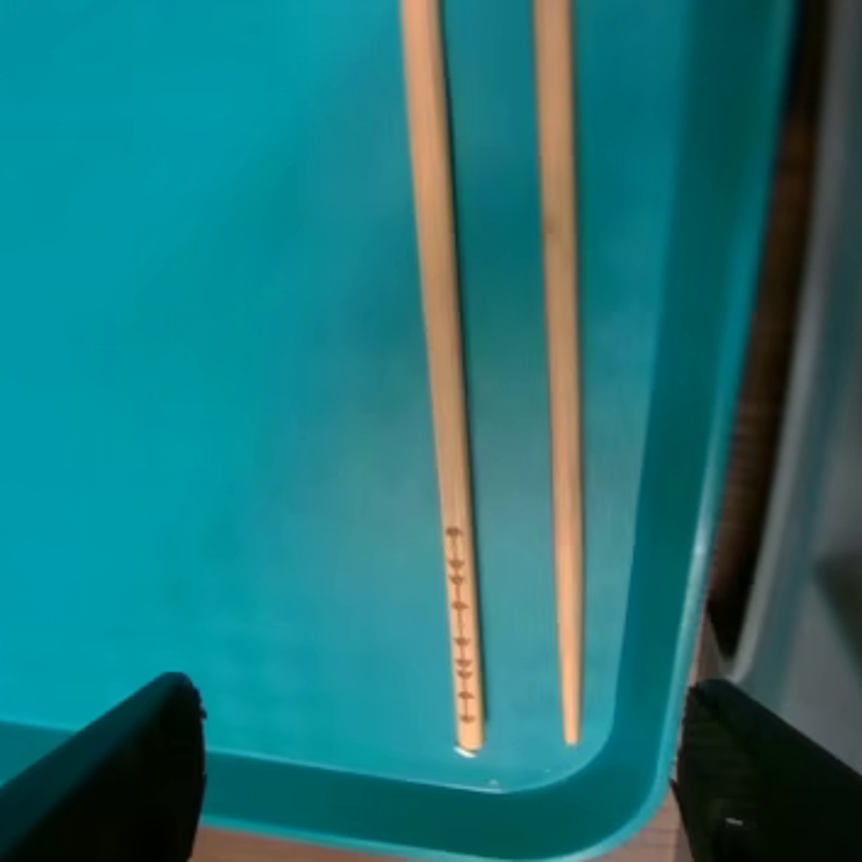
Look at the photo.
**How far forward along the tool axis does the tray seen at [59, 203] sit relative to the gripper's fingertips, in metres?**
about 0.103 metres

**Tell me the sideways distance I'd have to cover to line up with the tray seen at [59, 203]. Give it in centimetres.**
left: 8.3 centimetres

